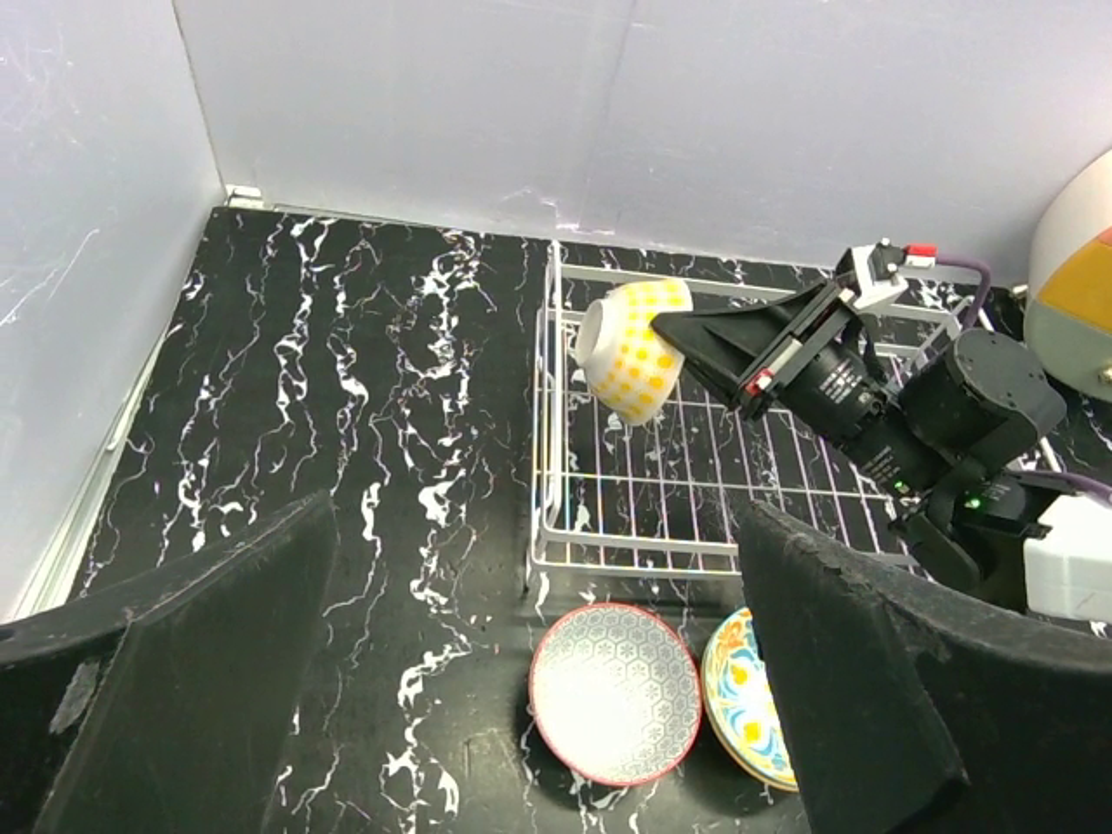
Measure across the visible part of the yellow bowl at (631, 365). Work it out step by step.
Real span ≈ 10.0 cm
Edge pixels: (619, 416), (639, 281)
Span in the image = √((639 - 619)² + (416 - 281)²) = 136 px
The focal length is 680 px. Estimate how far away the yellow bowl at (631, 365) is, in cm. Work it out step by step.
Depth = focal length × real span / span in the image = 680 × 10.0 / 136 = 50.0 cm
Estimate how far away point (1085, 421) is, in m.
0.75
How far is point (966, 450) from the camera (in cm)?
39.4
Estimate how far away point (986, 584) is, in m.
0.41
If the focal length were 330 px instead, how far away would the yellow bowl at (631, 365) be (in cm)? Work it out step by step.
Depth = focal length × real span / span in the image = 330 × 10.0 / 136 = 24.3 cm
